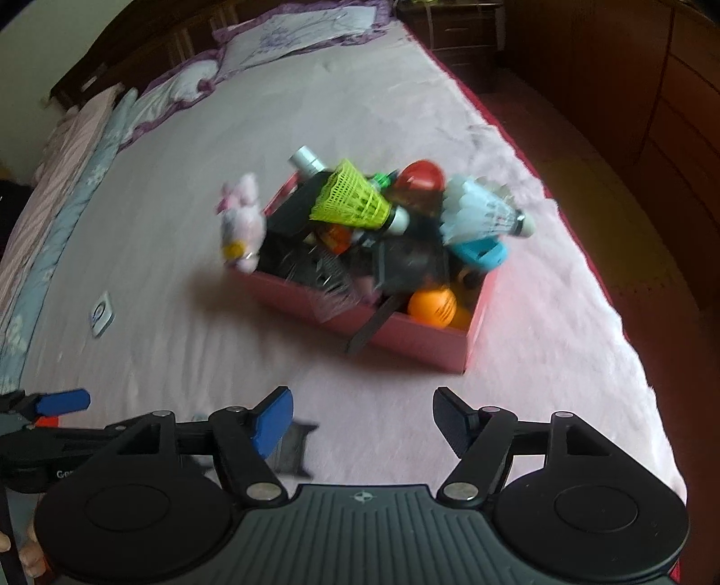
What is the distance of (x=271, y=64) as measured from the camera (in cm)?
101.1

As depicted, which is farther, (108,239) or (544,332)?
(108,239)

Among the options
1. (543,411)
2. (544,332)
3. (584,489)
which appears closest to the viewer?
(584,489)

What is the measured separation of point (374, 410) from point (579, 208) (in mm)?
1092

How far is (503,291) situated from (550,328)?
7.2 cm

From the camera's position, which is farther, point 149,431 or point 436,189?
point 436,189

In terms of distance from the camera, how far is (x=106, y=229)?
716 millimetres

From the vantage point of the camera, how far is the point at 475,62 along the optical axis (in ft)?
3.973

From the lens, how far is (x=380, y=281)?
11.24 inches

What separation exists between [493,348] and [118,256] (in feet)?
2.539

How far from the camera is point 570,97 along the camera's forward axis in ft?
3.494

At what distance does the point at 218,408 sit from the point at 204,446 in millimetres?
338

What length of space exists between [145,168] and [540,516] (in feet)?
3.851

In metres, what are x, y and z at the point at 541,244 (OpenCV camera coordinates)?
(0.235, -0.091, 0.393)

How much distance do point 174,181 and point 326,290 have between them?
2.211 feet

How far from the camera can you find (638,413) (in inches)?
10.54

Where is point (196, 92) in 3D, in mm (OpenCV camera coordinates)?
(-670, -896, 1021)

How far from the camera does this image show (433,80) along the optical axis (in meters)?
0.674

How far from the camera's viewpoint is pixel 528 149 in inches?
45.13

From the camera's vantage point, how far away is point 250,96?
0.867 meters

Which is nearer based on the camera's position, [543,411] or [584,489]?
[584,489]

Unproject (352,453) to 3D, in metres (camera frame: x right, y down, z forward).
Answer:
(-0.010, 0.144, 0.326)

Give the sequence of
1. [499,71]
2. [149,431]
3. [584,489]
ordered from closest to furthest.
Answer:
[584,489], [149,431], [499,71]
